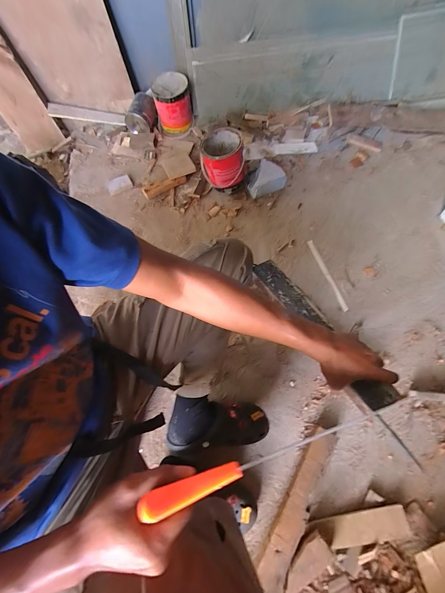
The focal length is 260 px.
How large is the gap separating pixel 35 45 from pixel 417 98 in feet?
5.278

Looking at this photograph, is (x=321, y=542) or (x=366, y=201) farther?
(x=366, y=201)

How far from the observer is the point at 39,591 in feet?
0.787

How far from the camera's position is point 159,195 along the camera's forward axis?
1.013 meters

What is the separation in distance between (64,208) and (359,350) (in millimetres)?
440

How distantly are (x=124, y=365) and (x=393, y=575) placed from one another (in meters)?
0.749

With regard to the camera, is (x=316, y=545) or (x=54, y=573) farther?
(x=316, y=545)

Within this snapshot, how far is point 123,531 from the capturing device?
0.235 meters

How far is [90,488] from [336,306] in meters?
0.763

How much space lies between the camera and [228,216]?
980mm

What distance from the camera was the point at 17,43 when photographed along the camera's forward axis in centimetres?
91.4

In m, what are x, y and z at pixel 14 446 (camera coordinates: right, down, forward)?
(-0.203, 0.146, 0.252)

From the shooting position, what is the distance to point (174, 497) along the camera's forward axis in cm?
24.4

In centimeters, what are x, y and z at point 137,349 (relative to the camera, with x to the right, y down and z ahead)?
(-15.2, 9.6, 46.1)

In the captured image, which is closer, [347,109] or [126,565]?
[126,565]

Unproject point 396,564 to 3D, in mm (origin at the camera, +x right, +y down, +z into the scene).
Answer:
(389, 600, 576)

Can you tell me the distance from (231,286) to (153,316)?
200 millimetres

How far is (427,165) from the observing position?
105.3 cm

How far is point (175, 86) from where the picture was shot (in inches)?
42.53

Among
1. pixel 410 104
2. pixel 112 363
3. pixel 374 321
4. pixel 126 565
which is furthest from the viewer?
pixel 410 104

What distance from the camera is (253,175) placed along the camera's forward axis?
1.035 meters

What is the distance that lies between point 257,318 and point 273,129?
109.3 centimetres

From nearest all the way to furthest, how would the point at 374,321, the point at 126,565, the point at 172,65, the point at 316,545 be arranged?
the point at 126,565
the point at 316,545
the point at 374,321
the point at 172,65
